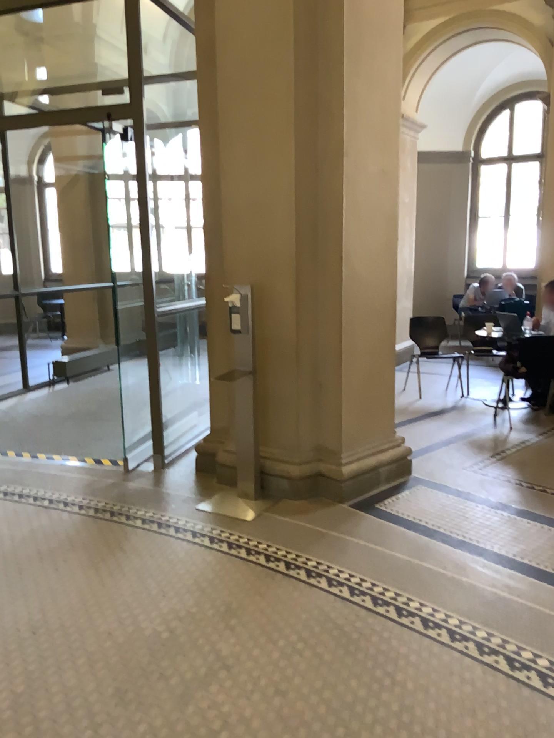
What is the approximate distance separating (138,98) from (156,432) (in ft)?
7.34

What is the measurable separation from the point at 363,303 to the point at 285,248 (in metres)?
0.60

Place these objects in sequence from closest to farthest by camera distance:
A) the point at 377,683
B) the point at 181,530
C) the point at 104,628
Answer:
1. the point at 377,683
2. the point at 104,628
3. the point at 181,530

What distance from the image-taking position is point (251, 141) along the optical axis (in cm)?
367

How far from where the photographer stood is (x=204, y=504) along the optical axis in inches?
149

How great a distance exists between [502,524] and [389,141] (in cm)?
236

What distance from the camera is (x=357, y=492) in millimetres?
3883

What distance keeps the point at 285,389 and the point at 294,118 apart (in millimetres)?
1600

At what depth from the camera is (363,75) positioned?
356cm

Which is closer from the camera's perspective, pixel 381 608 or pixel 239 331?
pixel 381 608

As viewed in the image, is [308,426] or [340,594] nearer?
[340,594]

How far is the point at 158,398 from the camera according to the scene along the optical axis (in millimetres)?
4371

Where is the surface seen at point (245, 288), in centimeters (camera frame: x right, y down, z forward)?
(-20, -47, 367)

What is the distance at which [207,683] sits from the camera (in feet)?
7.24

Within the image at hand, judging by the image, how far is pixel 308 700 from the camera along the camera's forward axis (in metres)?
2.12

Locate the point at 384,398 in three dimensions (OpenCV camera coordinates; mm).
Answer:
(698, 205, 4055)

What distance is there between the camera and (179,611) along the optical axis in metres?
2.66

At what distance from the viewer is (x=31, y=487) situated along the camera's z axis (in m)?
4.09

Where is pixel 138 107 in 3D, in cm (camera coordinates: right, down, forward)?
(-90, -169, 397)

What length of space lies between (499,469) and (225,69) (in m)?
3.17

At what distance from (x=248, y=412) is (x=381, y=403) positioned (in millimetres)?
921

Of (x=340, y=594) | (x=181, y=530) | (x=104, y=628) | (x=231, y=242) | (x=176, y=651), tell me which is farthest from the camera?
(x=231, y=242)

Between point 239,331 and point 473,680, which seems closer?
point 473,680
